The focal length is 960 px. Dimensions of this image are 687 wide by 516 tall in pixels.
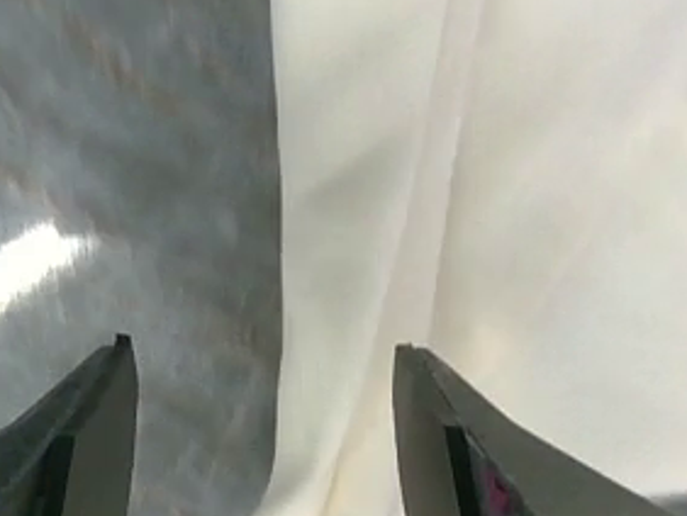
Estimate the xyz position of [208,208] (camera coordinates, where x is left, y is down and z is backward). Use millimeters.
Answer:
(29, -11, -202)

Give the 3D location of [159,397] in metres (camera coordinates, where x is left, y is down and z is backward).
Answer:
(0.042, 0.032, -0.216)

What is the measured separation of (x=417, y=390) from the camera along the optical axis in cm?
12.6

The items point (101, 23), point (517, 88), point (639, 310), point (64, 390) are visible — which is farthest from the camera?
point (639, 310)

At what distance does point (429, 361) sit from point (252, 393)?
0.091 m

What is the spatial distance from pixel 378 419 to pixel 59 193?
88 mm

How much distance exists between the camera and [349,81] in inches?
7.73

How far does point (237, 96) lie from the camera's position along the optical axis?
194 millimetres

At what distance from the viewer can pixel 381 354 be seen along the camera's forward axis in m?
0.217

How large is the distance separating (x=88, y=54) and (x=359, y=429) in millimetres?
102

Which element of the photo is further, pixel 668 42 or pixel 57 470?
pixel 668 42

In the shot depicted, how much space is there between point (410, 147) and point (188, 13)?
54 mm

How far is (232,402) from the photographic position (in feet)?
0.721

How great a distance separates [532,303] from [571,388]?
2.6cm

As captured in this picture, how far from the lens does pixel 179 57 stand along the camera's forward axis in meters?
0.189

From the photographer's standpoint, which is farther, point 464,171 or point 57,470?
point 464,171

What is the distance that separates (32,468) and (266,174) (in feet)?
0.377

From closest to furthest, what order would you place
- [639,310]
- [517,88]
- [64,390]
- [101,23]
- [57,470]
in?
1. [57,470]
2. [64,390]
3. [101,23]
4. [517,88]
5. [639,310]

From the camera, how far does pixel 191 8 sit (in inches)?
7.31

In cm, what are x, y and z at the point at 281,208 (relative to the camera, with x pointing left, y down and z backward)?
(1.4, -1.1, -20.4)

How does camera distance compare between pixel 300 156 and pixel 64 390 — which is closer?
pixel 64 390

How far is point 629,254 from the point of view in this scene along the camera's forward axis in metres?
0.224

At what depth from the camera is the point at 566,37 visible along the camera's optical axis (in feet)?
0.662
